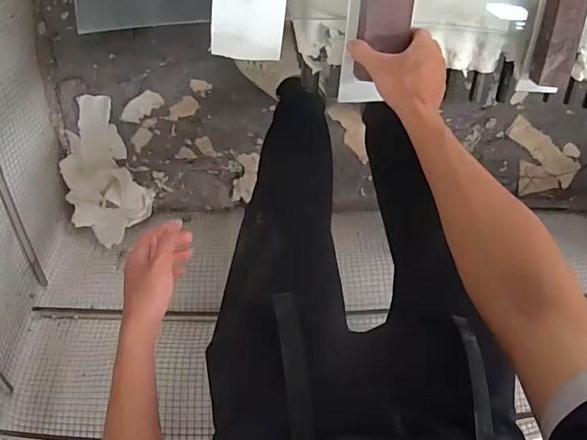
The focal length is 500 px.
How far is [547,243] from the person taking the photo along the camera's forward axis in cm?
36.4

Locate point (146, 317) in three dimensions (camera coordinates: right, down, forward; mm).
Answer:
(-157, 102, 503)

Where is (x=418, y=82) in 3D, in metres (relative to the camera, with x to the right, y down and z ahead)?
(0.136, -0.153, 0.522)

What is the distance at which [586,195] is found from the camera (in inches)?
51.36

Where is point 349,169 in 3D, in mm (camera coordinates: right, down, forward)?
(138, -125, 1224)

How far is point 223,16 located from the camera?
0.564m

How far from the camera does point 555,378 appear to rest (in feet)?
0.890

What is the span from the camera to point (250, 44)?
0.591 meters

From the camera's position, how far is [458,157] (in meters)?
0.458

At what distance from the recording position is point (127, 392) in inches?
17.60

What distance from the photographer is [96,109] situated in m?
1.067

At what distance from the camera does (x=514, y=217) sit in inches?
15.44
